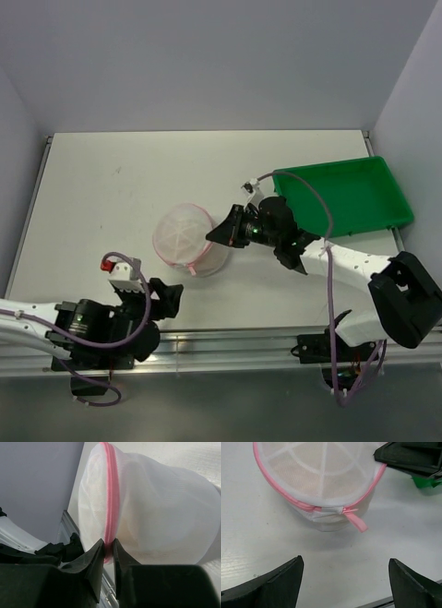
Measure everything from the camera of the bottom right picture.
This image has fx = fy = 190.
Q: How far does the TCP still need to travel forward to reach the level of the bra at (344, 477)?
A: 11.4 cm
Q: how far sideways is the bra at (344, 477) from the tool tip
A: Left: 0.6 cm
